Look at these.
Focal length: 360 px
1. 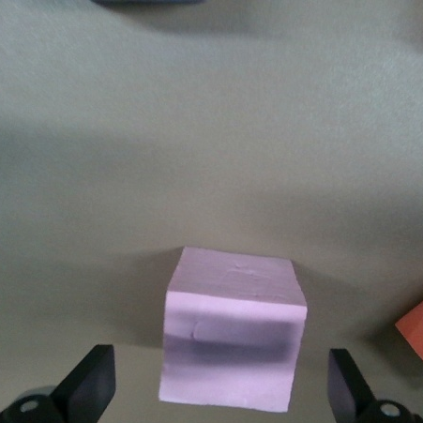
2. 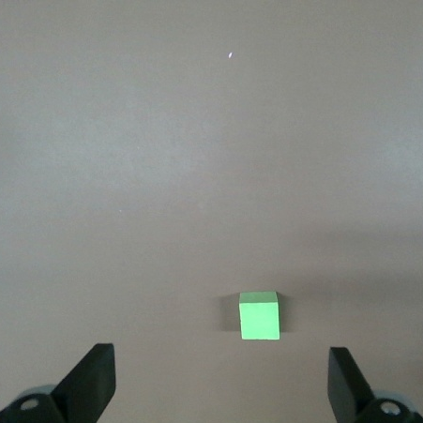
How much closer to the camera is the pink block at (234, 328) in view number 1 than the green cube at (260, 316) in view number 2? 401 millimetres.
